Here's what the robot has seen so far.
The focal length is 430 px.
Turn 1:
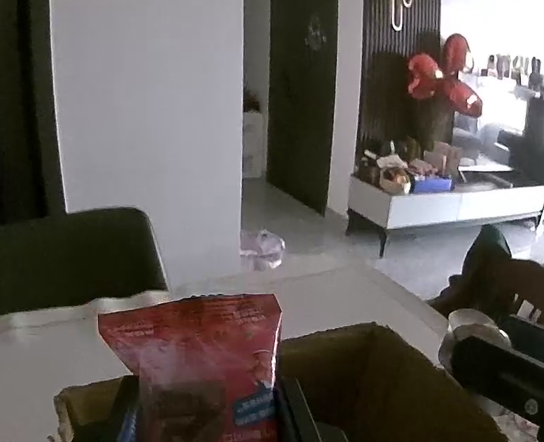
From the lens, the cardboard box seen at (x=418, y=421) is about 0.3 m away.
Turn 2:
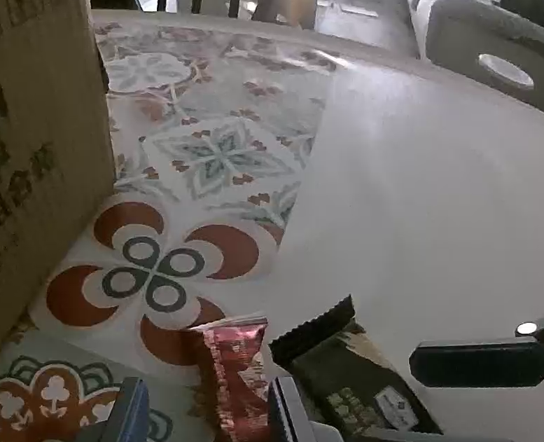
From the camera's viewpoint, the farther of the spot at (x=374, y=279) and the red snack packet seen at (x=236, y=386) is the spot at (x=374, y=279).
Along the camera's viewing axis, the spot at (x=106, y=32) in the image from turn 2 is 0.4 m out.
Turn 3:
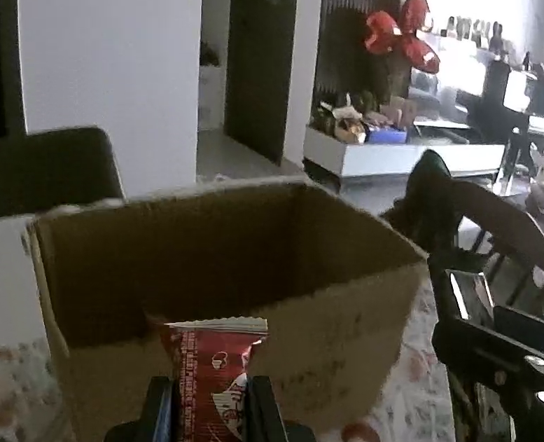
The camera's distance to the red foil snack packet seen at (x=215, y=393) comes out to 0.1 m.
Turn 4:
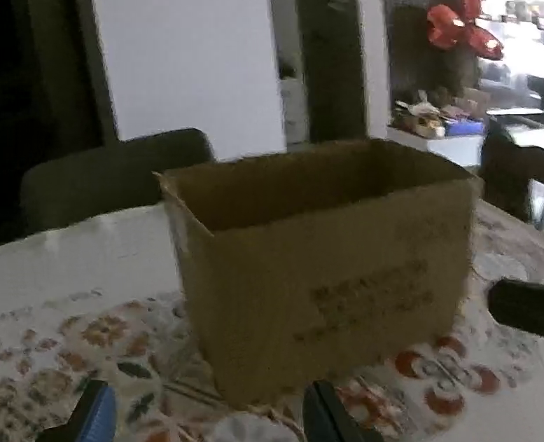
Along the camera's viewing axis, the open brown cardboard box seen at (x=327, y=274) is 0.3 m out.
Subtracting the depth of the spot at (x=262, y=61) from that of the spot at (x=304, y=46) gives 2.0 m.
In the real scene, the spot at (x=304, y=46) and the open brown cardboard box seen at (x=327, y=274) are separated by 3.6 m, point to point.
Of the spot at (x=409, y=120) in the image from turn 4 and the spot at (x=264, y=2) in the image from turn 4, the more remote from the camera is the spot at (x=409, y=120) in the image from turn 4.
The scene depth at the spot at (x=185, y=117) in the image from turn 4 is 1.5 m.
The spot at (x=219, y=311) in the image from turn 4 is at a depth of 0.3 m.
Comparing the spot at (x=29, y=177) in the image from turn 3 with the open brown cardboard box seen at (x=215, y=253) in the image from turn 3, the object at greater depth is the spot at (x=29, y=177) in the image from turn 3.
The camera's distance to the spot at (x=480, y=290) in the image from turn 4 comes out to 0.4 m.
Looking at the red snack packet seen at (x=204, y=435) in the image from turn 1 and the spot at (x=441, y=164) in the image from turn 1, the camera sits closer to the red snack packet seen at (x=204, y=435) in the image from turn 1.
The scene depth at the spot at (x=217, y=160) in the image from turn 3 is 3.1 m.
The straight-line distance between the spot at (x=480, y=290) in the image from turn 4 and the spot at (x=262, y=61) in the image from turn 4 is 1.3 m.
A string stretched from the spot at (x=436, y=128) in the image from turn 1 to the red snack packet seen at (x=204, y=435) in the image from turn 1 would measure 2.9 m.
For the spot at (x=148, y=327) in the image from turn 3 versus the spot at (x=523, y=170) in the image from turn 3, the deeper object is the spot at (x=523, y=170) in the image from turn 3.
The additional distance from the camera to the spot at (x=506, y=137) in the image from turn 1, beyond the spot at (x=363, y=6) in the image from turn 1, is 0.9 m.
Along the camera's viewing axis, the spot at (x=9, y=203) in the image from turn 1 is 1.3 m out.
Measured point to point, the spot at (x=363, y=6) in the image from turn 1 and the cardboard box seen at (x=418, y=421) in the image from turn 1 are 2.5 m apart.
